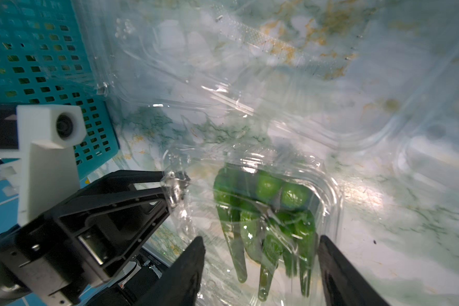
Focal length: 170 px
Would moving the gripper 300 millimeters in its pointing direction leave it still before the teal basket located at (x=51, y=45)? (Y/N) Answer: N
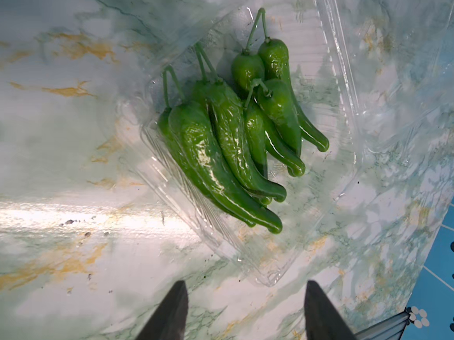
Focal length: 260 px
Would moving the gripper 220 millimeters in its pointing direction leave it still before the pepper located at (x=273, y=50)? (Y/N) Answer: N
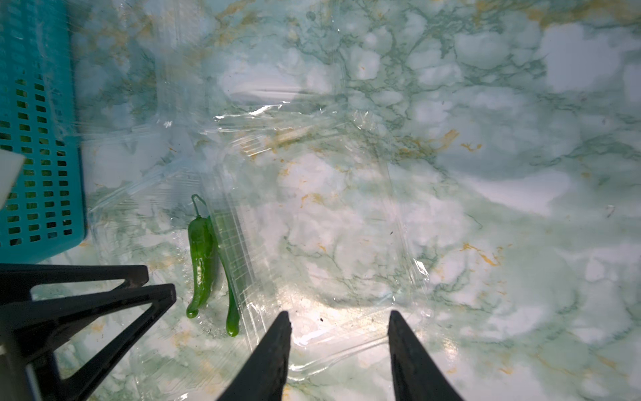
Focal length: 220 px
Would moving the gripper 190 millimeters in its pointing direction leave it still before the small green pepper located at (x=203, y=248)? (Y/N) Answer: N
